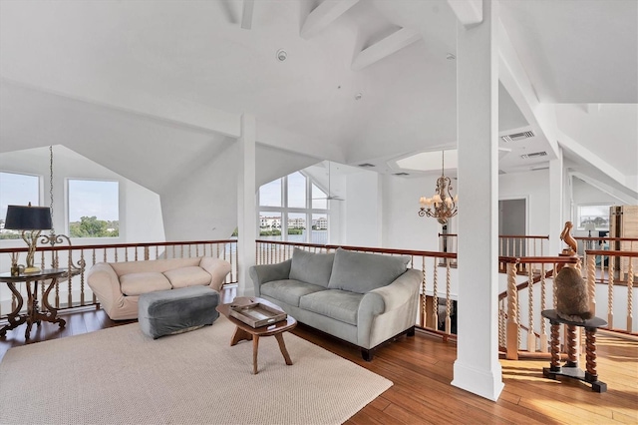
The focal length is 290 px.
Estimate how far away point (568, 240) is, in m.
2.51
